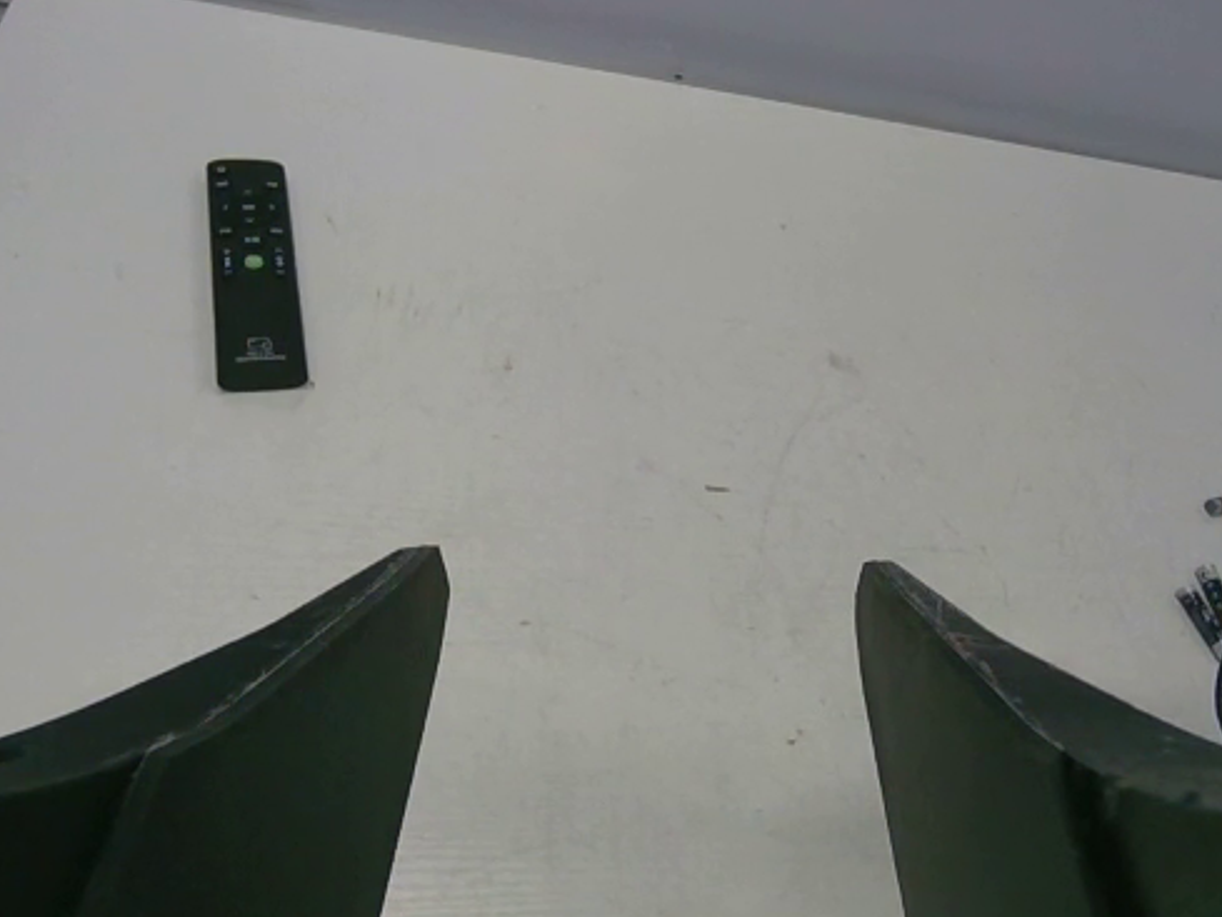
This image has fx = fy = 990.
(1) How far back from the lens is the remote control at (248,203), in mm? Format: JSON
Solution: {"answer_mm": 510}
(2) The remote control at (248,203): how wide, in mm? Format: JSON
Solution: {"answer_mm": 38}
